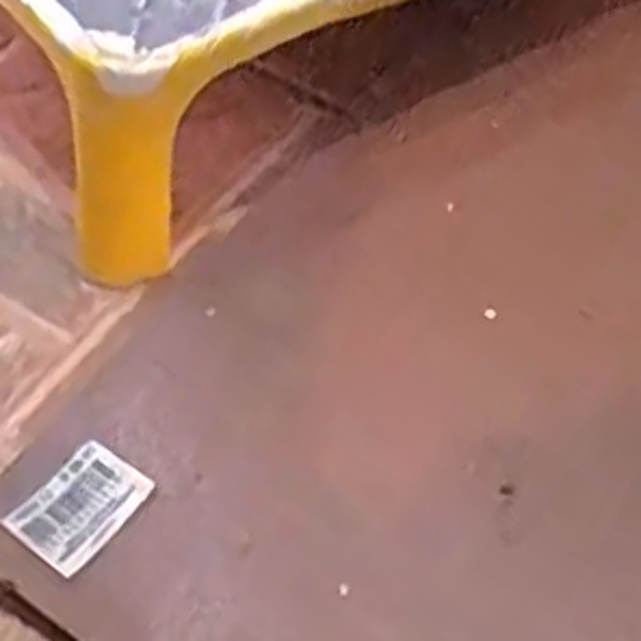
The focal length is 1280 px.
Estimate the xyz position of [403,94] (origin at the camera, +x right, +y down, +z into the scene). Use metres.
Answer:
(0.026, -0.071, 0.397)

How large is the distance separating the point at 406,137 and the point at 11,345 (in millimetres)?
133

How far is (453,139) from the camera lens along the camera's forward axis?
0.39 metres

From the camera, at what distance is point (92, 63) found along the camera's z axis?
1.037ft

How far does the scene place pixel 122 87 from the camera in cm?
31.3

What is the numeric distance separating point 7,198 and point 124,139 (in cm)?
5.9

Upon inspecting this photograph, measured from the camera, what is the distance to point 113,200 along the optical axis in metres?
0.33

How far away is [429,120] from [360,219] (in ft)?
0.15

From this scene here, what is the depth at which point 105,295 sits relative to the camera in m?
0.34

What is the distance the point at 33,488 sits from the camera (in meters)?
0.31

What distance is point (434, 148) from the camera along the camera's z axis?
0.39m

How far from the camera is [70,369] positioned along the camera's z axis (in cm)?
33.0

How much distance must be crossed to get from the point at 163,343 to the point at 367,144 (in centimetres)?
9.5

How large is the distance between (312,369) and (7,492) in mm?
80

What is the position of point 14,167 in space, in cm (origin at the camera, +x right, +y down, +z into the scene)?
(-8.8, -4.4, 37.0)

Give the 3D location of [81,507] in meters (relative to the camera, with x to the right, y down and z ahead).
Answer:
(-0.054, 0.042, 0.300)

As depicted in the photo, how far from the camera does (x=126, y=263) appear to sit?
34.0cm
